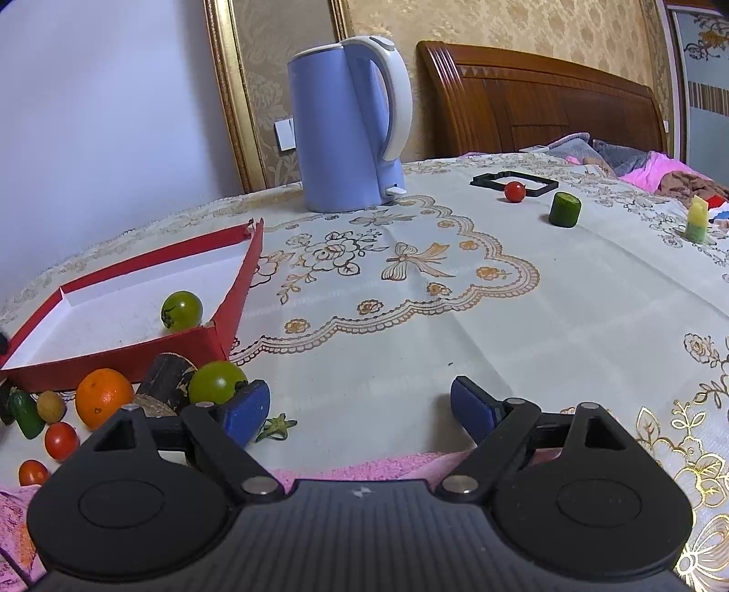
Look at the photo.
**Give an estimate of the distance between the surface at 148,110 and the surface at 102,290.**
approx. 74.0 cm

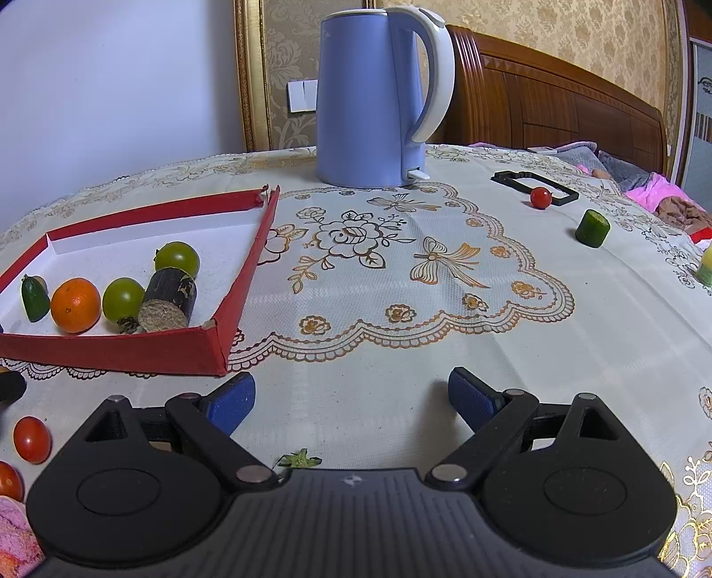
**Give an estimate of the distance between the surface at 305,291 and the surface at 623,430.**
approx. 19.4 cm

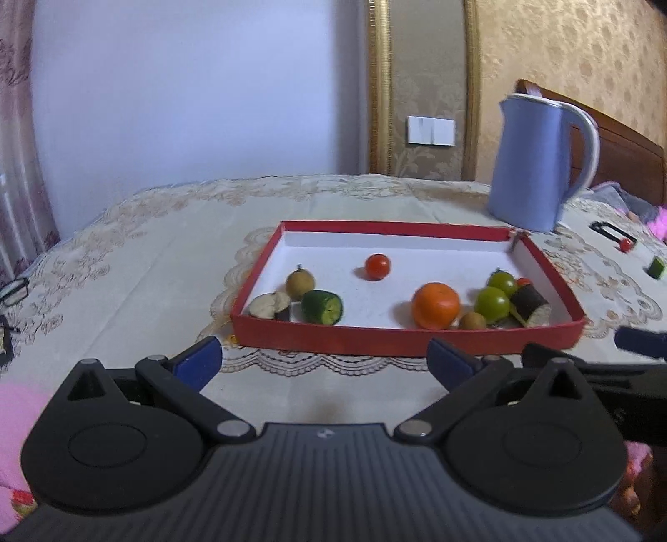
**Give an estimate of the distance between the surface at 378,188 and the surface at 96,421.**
approx. 61.3 cm

